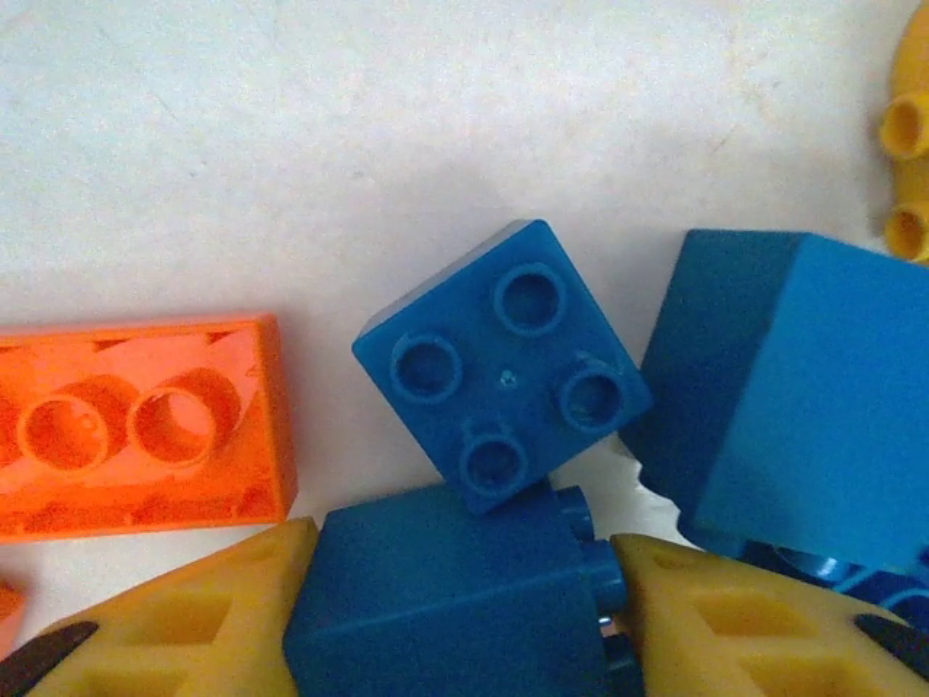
Imagine someone sliding the bigger blue block seen at column 791, row 407 over to the blue square brick seen at column 501, row 366. Right or left, in the image?
left
To bring the blue square brick seen at column 501, row 366 to the orange brick seen at column 138, row 429, is the motion to the right or to the left in the image?
left
From this view, does the blue square brick seen at column 501, row 366 appear narrower than 1 centimetre?
no
